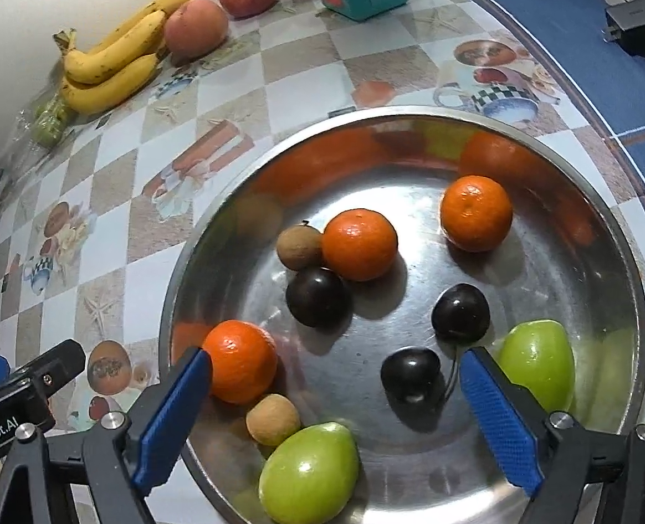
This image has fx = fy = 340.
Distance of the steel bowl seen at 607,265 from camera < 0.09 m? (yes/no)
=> No.
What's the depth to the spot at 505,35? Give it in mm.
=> 214 mm.
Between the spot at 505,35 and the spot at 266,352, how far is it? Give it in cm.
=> 30.6 cm.
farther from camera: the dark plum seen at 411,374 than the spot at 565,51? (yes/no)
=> No.
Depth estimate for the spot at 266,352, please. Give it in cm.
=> 15.0 cm.
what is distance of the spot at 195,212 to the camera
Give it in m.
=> 0.226 m.
